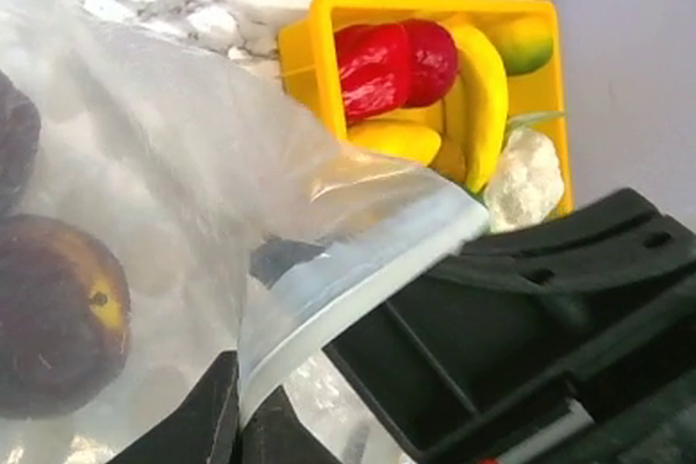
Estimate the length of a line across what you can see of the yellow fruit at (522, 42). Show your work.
Actual size ≈ 5.3 cm
Endpoints: (515, 19), (532, 70)
Size in pixels = sqrt((532 - 515)^2 + (70 - 19)^2) = 54 px
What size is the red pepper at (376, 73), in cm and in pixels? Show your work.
Actual size ≈ 6.7 cm
Endpoints: (370, 25), (381, 114)
Size in pixels = sqrt((381 - 370)^2 + (114 - 25)^2) = 90 px
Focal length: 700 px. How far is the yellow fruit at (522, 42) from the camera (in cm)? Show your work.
Depth = focal length * actual size / size in pixels = 700 * 5.3 / 54 = 68.7 cm
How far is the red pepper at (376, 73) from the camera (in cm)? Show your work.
Depth = focal length * actual size / size in pixels = 700 * 6.7 / 90 = 52.1 cm
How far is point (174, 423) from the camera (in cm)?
10.3
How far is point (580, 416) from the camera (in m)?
0.190
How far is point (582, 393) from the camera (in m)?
0.196
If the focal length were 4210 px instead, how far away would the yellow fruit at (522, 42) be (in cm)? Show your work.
Depth = focal length * actual size / size in pixels = 4210 * 5.3 / 54 = 413.2 cm
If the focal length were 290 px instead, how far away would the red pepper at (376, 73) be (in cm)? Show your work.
Depth = focal length * actual size / size in pixels = 290 * 6.7 / 90 = 21.6 cm
